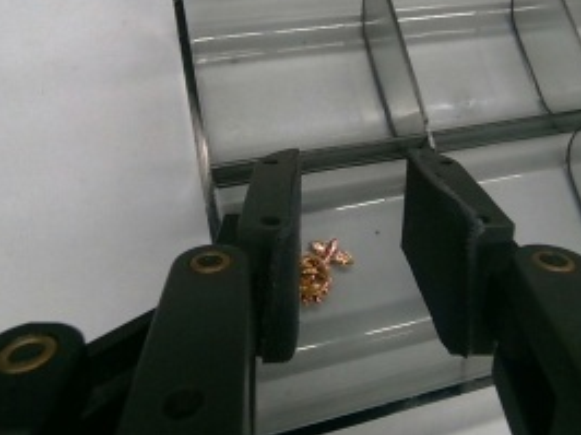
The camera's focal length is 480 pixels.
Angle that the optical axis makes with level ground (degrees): 76 deg
